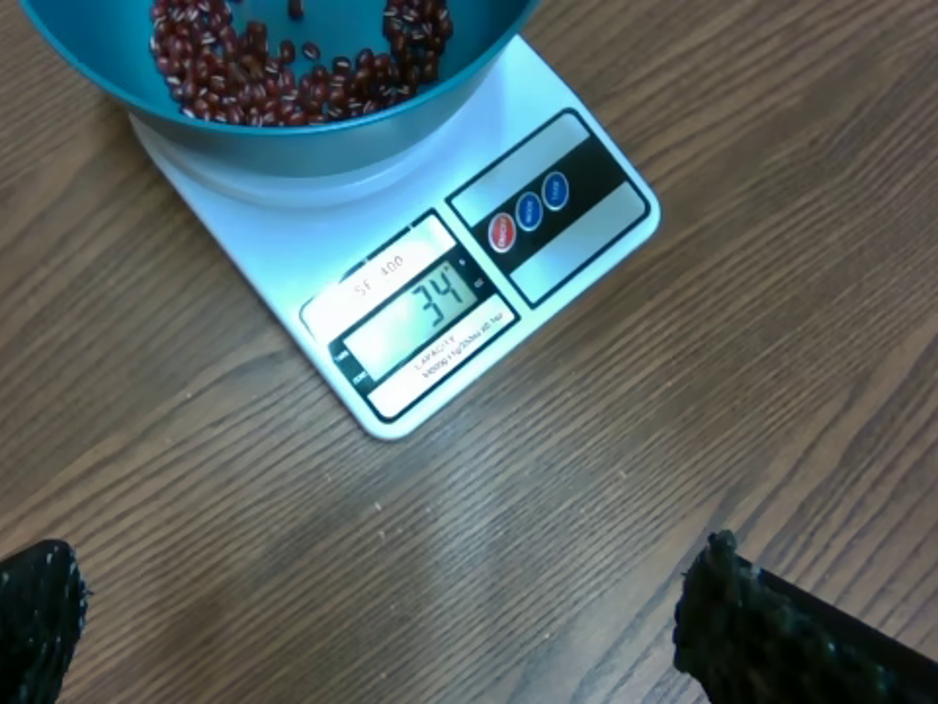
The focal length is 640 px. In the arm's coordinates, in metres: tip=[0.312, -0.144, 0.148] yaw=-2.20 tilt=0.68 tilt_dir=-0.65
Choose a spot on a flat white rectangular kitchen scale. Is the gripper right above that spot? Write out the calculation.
Flat white rectangular kitchen scale: pixel (255, 231)
Spot straight below the gripper: (384, 527)
Gap right in the image ≈ -0.051 m
Gap up in the image ≈ 0.111 m
Image right, in the arm's axes = (cos(yaw), sin(yaw)) = (cos(-2.20), sin(-2.20)) = (-0.589, -0.808)
Image up, in the arm's axes = (-sin(yaw), cos(yaw)) = (0.808, -0.589)
Move = gap right × image right + gap up × image up = -0.051 × (-0.589, -0.808) + 0.111 × (0.808, -0.589) = (0.120, -0.024) m
Target = tip + move = (0.312, -0.144) + (0.120, -0.024) = (0.432, -0.168) m
Distance to move = √(0.120² + (-0.024)²) = 0.122 m
Lined up (within 0.02 m)? 0.122 ≥ 0.02, so no
